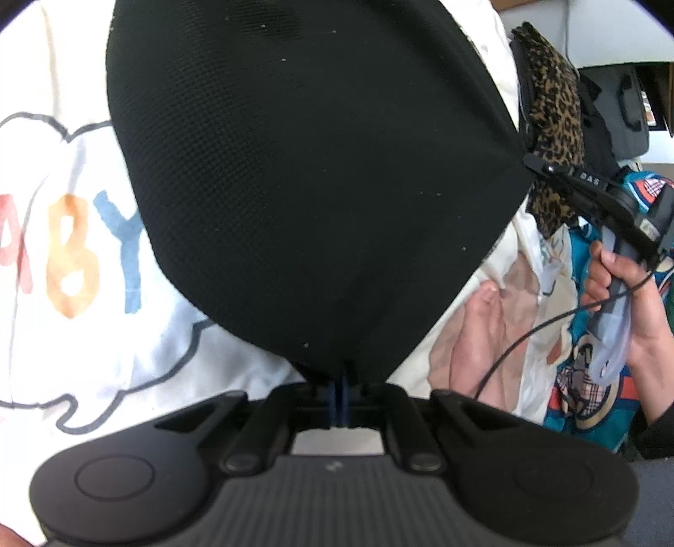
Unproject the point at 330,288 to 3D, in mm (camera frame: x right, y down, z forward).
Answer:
(-5, -2, 146)

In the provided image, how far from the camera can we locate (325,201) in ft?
0.47

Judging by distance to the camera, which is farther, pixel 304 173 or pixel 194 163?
pixel 304 173

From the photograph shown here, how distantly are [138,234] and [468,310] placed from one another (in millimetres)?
207

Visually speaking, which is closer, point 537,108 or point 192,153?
point 192,153

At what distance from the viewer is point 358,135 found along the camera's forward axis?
144 mm

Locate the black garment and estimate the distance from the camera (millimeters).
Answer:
(312, 177), 138 millimeters

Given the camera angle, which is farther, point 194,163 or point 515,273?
point 515,273

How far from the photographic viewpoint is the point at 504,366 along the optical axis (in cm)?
23.9

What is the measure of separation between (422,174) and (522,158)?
14.9 centimetres

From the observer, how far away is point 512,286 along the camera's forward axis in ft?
0.76

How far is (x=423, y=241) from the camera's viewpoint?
0.577 feet

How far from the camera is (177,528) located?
0.120 feet

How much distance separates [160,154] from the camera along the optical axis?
0.09 meters

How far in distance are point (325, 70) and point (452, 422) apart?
0.530 ft

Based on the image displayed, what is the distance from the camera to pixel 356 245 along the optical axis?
153 millimetres

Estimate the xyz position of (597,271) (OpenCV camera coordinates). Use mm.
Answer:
(273, -22, 249)

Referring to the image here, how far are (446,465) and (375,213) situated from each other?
128mm

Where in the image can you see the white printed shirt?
(63, 253)
